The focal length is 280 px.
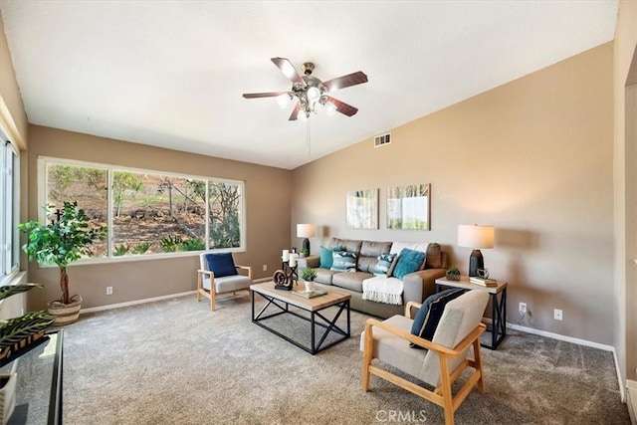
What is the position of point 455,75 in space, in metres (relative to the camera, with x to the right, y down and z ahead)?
(1.59, -1.60, 3.27)

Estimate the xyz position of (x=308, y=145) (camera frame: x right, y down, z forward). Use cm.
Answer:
(-20, -126, 530)

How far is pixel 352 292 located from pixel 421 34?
3.22m

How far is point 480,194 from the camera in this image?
377 cm

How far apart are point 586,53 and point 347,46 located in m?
2.60

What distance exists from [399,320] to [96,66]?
3.66 metres

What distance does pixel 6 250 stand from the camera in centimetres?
315

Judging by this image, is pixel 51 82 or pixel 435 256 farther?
pixel 435 256

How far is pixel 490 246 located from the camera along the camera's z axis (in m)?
3.22

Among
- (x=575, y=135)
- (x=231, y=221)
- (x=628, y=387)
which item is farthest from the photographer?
(x=231, y=221)

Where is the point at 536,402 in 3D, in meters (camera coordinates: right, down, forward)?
(1.63, 1.42, 2.10)

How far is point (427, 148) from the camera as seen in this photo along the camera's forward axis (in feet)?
14.1

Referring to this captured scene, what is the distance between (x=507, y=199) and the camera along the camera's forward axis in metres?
3.54

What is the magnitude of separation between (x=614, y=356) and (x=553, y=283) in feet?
2.59

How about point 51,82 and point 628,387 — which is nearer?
point 628,387

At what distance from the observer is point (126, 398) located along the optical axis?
84.8 inches

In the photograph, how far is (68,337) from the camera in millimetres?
3188

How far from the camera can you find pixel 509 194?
3.52 metres

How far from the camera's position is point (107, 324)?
3.58 m

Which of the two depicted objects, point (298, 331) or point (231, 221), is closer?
point (298, 331)

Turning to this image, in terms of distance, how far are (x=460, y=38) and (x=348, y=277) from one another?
318 centimetres

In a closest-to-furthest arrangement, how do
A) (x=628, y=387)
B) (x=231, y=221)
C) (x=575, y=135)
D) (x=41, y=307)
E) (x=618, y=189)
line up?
(x=628, y=387) < (x=618, y=189) < (x=575, y=135) < (x=41, y=307) < (x=231, y=221)

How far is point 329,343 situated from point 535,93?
3751 mm
